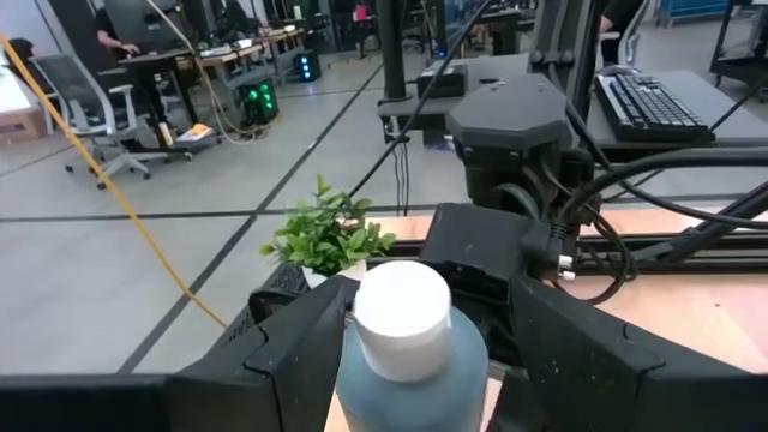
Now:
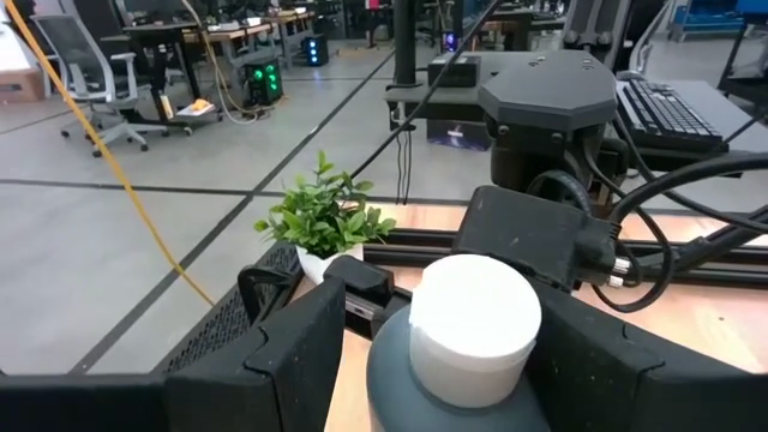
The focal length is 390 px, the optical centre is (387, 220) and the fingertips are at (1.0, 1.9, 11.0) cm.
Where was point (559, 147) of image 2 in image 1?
[518, 163]
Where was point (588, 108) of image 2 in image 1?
[539, 128]
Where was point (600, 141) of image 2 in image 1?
[559, 153]
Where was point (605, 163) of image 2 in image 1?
[571, 171]
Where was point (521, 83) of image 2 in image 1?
[482, 108]
